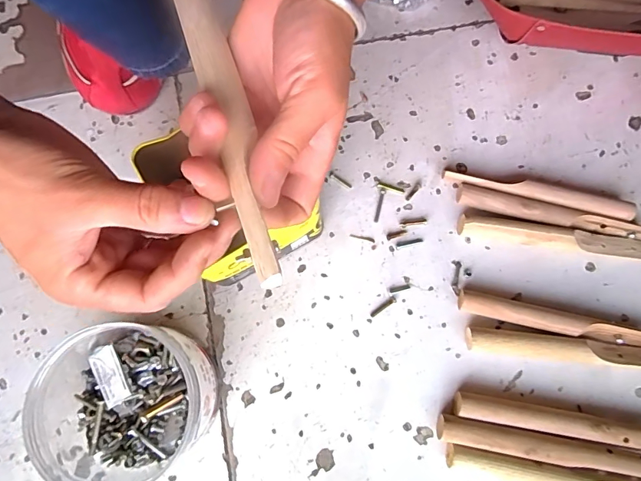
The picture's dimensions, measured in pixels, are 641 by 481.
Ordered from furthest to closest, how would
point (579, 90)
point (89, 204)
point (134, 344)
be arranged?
point (579, 90), point (134, 344), point (89, 204)

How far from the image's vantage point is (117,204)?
0.614 feet

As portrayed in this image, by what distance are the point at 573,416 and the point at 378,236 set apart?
22.5 centimetres

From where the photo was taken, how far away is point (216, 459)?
36.5 centimetres

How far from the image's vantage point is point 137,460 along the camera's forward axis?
35.1 centimetres

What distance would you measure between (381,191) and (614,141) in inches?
9.62

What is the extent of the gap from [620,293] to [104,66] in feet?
1.707

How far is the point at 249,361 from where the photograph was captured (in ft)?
1.253

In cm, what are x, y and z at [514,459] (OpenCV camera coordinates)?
(15.8, 17.7, 34.2)

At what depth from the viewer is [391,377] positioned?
377 mm

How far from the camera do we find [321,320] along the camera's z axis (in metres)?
0.388

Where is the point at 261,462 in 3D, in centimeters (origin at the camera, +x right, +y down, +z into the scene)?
(-5.0, 18.8, 36.4)

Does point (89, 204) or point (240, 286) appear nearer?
point (89, 204)

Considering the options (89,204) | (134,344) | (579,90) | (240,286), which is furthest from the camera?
(579,90)

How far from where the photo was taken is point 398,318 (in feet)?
1.272

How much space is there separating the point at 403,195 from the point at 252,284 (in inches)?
6.54

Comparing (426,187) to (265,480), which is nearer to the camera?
(265,480)

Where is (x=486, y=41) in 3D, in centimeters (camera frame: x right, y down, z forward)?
(17.6, -21.0, 44.7)

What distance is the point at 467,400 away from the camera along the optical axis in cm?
35.2

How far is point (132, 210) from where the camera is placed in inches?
7.45

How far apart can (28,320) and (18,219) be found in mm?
262

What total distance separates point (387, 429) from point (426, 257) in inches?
6.15

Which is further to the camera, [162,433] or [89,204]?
[162,433]
